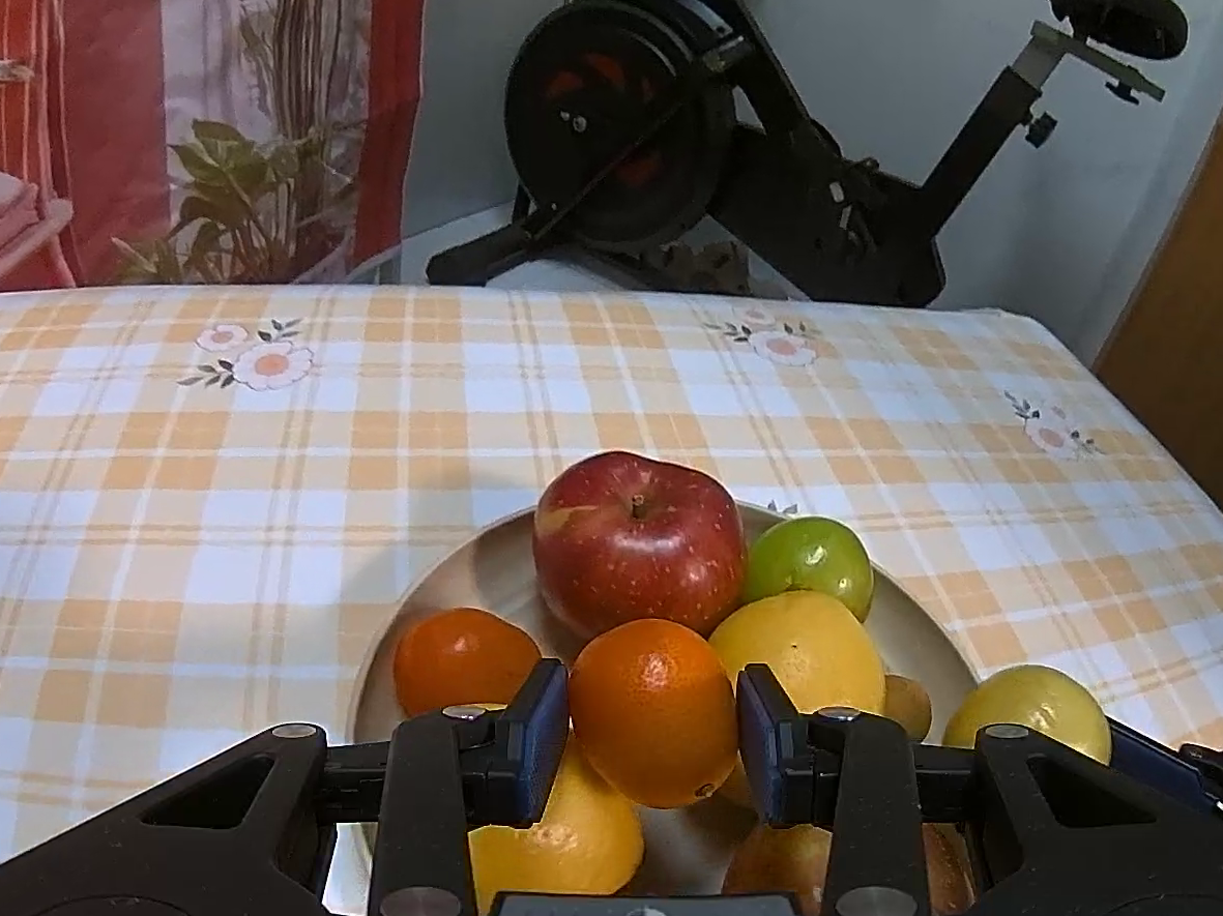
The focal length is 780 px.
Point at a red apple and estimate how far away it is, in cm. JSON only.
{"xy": [632, 535], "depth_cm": 21.0}
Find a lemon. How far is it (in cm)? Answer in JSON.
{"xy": [1040, 699], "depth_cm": 16.7}
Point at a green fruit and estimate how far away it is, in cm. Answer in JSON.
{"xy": [798, 554], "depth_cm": 23.6}
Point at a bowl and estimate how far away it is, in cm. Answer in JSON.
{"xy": [488, 572], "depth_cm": 24.2}
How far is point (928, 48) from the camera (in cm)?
110.3
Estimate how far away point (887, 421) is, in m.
0.386
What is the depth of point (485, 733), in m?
0.105
